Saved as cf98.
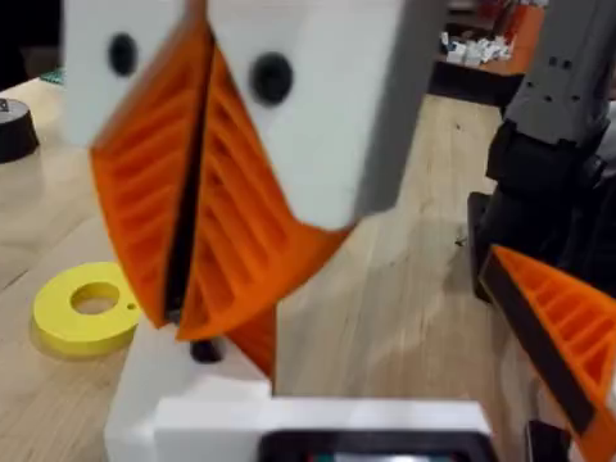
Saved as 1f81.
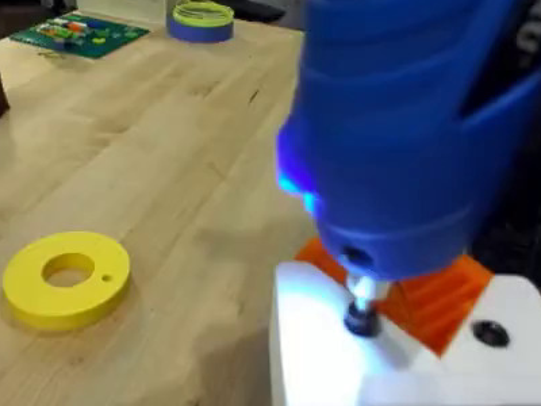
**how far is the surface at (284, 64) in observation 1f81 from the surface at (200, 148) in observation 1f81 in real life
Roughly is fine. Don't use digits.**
thirty-one centimetres

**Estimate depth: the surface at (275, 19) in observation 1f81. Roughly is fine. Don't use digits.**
one hundred forty-one centimetres

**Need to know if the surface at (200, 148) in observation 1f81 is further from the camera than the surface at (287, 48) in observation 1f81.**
no

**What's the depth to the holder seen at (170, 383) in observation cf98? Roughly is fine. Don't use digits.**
twelve centimetres

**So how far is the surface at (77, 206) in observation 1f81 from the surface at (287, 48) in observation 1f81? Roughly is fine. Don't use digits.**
fifty-five centimetres

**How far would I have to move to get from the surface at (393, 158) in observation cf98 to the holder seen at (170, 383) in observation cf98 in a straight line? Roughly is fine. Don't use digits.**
eight centimetres

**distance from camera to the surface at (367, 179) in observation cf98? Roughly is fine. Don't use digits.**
eleven centimetres

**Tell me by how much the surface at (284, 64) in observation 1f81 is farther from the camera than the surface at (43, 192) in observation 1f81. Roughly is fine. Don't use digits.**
thirty-four centimetres

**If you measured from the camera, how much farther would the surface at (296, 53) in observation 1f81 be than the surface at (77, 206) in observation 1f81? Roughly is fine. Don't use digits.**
forty centimetres

